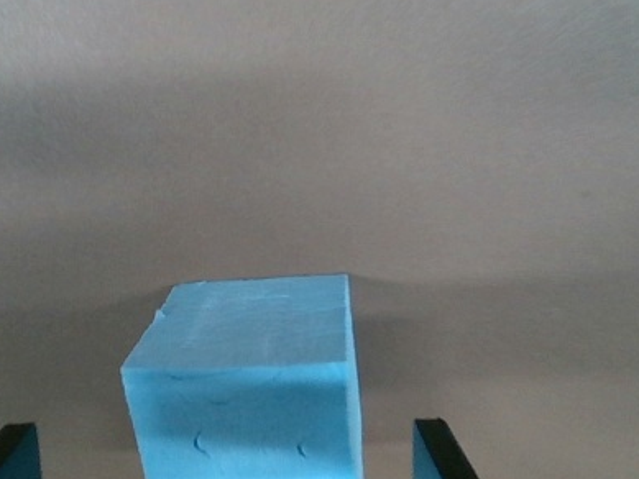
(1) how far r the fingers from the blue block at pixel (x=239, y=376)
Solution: 22 mm
